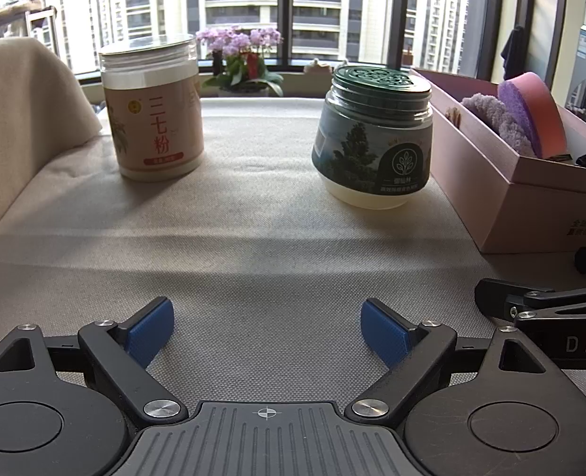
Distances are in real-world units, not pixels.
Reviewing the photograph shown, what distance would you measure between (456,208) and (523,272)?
0.089m

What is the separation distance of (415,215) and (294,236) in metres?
0.114

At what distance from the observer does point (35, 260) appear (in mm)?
207

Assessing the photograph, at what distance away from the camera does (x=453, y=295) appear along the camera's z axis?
215 millimetres

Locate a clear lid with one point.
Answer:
(148, 46)

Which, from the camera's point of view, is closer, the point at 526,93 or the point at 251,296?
the point at 251,296

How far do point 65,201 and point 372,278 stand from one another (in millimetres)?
259

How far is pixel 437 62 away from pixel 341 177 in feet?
7.346

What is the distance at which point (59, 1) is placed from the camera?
144.3 centimetres

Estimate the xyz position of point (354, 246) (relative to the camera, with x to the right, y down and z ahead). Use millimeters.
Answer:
(43, 6, 243)

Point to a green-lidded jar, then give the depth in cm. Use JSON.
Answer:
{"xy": [372, 136], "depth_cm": 25.3}

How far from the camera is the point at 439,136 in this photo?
326mm

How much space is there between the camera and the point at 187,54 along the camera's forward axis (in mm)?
244

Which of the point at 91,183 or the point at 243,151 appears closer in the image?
the point at 91,183

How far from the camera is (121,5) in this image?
157.9 centimetres

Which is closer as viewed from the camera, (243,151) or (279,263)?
(279,263)

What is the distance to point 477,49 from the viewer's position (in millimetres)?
1901

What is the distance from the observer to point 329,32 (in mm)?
1854

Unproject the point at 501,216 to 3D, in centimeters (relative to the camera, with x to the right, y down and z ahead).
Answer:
(16.5, -1.5, 24.3)
